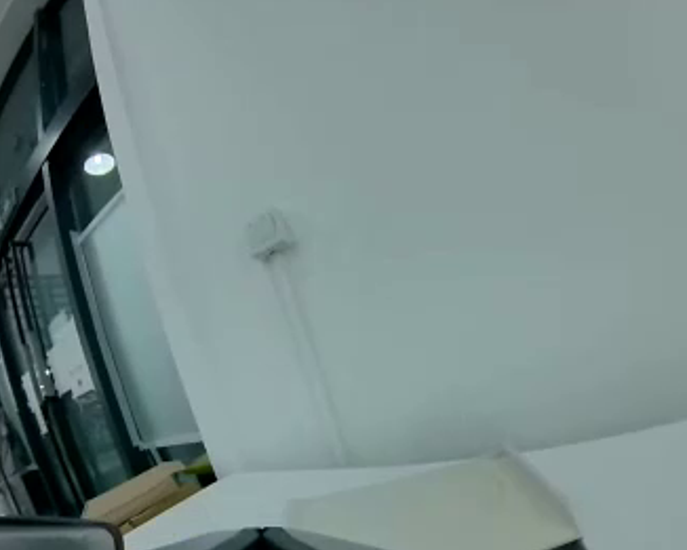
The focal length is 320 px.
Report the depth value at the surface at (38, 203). 1553 mm.
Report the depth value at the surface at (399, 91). 604 mm.
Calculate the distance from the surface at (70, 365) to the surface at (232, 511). 1685 mm.
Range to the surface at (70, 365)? 1367 mm.
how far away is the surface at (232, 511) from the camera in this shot 427 mm.
